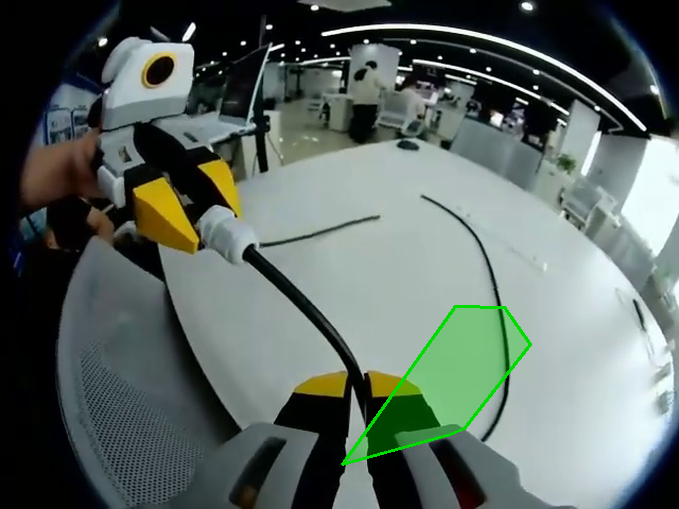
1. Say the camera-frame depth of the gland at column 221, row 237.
Around 9.0 cm
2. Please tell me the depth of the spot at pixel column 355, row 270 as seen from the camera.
Around 34.5 cm
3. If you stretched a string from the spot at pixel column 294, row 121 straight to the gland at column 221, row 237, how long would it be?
Around 507.8 cm
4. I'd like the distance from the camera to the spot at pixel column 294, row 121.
Around 400.7 cm
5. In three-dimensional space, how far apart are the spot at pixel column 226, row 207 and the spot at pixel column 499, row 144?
Around 116.4 cm
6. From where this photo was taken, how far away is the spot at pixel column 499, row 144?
Around 78.6 cm
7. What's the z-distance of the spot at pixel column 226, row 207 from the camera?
Around 11.2 cm
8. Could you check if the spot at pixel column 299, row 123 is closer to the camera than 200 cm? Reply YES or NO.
NO
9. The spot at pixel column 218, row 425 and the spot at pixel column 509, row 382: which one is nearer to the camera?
The spot at pixel column 218, row 425
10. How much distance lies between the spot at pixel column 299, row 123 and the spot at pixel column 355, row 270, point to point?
Around 478.5 cm
